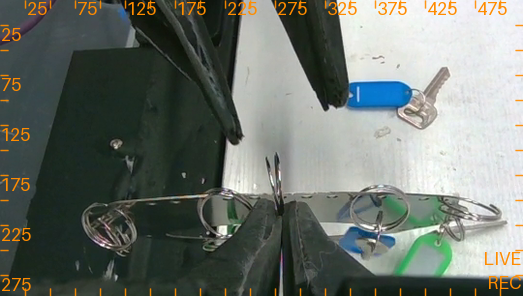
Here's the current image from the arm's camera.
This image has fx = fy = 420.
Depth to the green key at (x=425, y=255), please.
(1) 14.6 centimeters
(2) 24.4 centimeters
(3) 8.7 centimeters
(2)
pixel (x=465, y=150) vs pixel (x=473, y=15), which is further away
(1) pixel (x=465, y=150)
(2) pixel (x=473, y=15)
(2)
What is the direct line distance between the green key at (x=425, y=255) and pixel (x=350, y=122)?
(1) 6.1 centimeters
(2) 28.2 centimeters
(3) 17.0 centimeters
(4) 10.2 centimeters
(4)
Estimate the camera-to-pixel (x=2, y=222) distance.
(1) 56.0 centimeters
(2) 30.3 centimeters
(2)
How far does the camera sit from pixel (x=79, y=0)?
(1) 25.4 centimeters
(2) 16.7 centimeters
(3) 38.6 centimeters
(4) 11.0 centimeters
(3)
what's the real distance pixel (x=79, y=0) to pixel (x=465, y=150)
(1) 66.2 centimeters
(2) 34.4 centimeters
(2)
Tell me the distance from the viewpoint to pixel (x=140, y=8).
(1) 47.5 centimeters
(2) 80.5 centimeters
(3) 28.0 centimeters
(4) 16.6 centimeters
(4)
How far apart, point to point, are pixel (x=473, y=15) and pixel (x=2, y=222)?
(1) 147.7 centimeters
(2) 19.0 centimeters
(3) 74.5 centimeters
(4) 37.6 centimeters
(4)
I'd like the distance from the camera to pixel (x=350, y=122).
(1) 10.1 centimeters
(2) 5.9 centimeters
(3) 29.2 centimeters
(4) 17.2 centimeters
(3)
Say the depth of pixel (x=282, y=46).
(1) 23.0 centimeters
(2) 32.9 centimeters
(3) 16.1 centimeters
(2)
